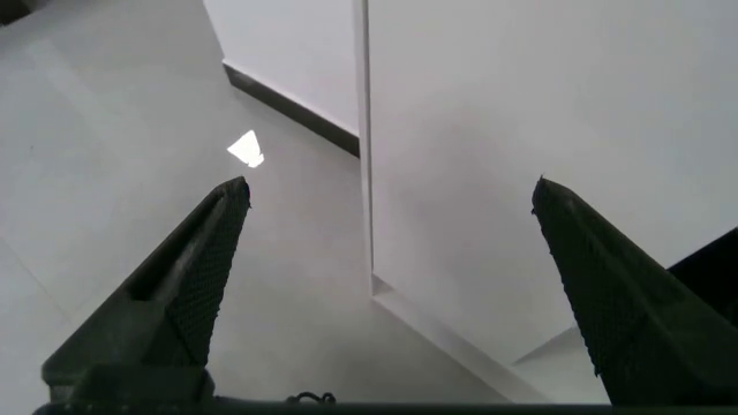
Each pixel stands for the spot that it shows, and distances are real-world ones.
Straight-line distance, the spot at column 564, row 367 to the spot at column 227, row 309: 49.7 centimetres.
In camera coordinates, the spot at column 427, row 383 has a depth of 52.0 centimetres.
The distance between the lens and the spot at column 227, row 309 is 61.6 centimetres.
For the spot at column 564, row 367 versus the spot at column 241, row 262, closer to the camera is the spot at column 564, row 367.
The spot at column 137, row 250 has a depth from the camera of 69.9 centimetres.
